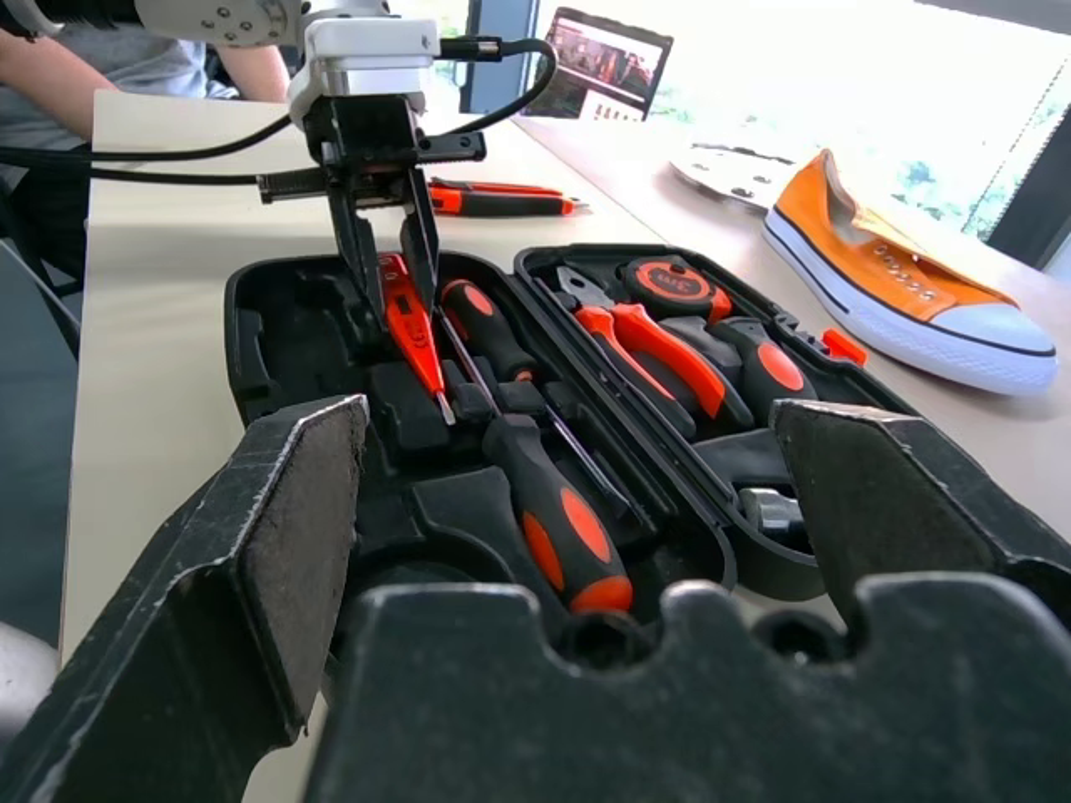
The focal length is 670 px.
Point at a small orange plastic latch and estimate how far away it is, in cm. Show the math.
Pixel: (842, 347)
Edges: (824, 335), (863, 363)
Size in the image = √((863 − 824)² + (363 − 335)²) = 48 px
True size ≈ 2.6 cm
Distance from the camera = focal length × true size ÷ size in the image = 670 × 2.6 ÷ 48 = 36.3 cm
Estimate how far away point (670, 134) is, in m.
0.799
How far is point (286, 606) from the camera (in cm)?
6.6
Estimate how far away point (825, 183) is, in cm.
53.4
